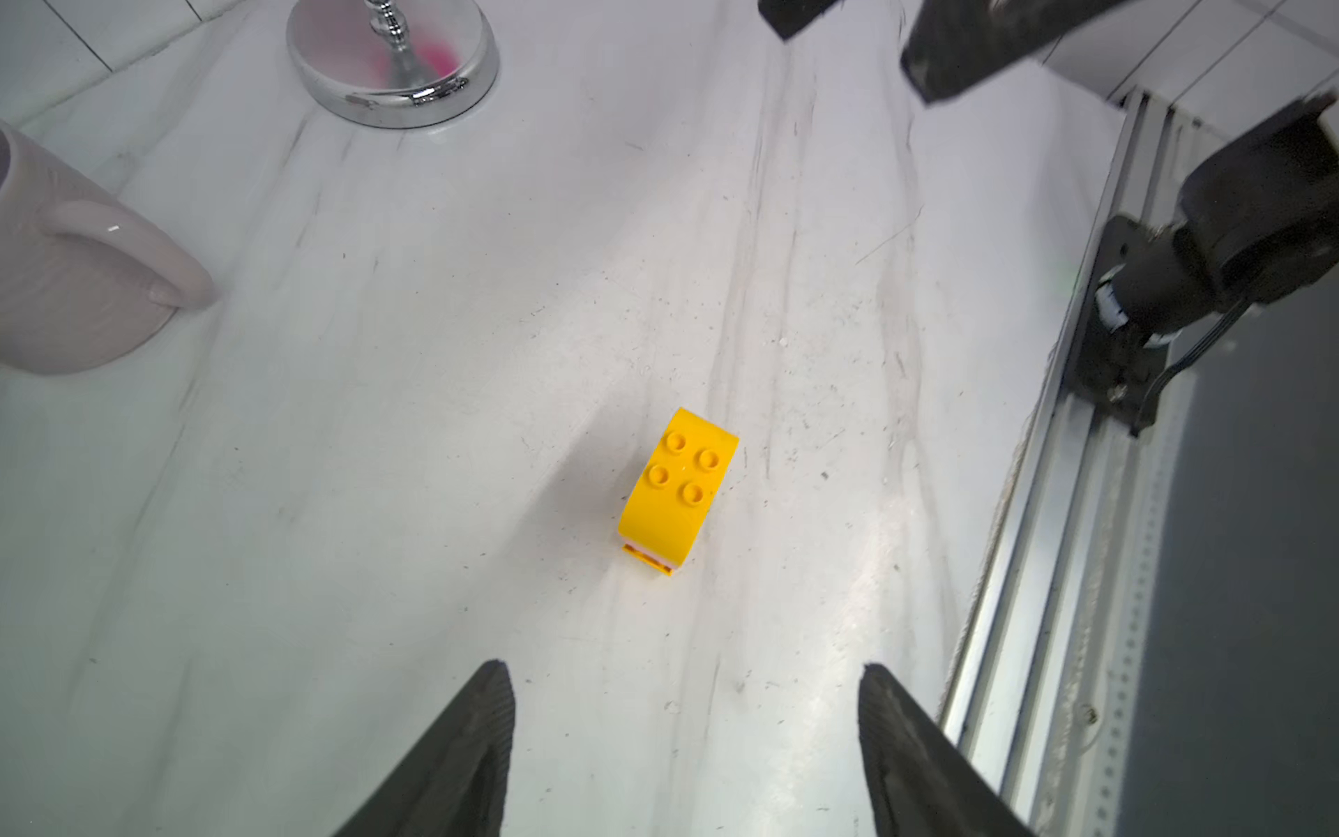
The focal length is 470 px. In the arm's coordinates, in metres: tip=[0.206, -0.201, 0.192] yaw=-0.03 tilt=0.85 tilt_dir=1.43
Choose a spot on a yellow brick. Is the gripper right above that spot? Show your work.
Yellow brick: pixel (681, 478)
Where the gripper would land: (654, 644)
Gap right in the picture ~ 0.006 m
Gap up in the picture ~ 0.064 m
Picture right, in the arm's axes = (cos(yaw), sin(yaw)) = (cos(-0.03), sin(-0.03)) = (1.000, -0.030)
Picture up, in the arm's axes = (-sin(yaw), cos(yaw)) = (0.030, 1.000)
Move = gap right * picture right + gap up * picture up = 0.006 * (1.000, -0.030) + 0.064 * (0.030, 1.000) = (0.008, 0.064) m
Goal = tip + move = (0.206, -0.201) + (0.008, 0.064) = (0.214, -0.137) m
Length of the move = sqrt(0.008**2 + 0.064**2) = 0.064 m
Lined up (within 0.02 m)? 0.064 >= 0.02, so no
